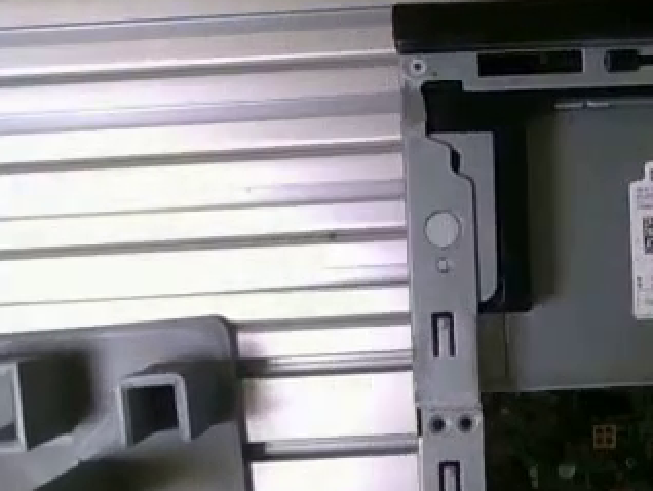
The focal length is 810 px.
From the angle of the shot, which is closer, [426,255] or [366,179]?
[426,255]

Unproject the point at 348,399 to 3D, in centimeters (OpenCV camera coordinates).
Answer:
(1.0, 7.1, 37.5)

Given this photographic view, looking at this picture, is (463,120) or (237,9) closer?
(463,120)

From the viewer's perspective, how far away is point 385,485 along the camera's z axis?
1.221 feet

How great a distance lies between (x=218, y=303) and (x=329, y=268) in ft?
0.177

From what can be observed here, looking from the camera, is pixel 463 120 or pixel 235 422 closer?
pixel 463 120

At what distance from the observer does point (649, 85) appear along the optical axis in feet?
0.667

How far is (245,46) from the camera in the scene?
0.383 m

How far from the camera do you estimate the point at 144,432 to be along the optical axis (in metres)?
0.357

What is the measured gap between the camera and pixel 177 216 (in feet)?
1.271

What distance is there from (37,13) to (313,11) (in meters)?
0.126

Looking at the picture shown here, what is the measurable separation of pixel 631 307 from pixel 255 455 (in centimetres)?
22.3

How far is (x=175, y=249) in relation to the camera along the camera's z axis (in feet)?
1.272

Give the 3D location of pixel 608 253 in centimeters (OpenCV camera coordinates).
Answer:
(7.6, 0.2, 21.2)

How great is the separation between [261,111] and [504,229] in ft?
0.658

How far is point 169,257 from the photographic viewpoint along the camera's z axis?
0.388m

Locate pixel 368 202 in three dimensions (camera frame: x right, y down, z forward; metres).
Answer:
(0.020, -0.019, 0.374)

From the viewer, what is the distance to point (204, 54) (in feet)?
1.265

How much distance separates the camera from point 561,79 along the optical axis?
0.205m

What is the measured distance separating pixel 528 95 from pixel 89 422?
269 mm

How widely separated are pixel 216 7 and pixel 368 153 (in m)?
0.095
